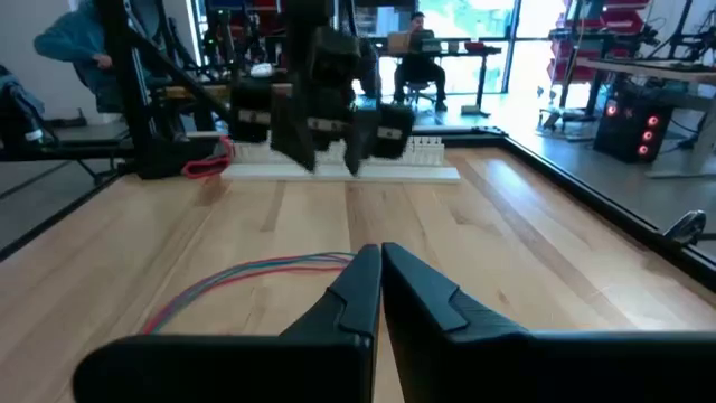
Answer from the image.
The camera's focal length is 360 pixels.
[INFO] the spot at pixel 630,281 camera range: 39 centimetres
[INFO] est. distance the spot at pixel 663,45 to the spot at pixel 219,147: 403 centimetres
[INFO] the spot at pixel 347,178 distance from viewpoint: 63 centimetres
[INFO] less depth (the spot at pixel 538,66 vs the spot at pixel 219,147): The spot at pixel 219,147
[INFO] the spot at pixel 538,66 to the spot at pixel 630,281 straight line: 496 centimetres
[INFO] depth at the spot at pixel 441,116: 427 centimetres
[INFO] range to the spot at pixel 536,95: 475 centimetres
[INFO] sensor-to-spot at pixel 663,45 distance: 314 centimetres
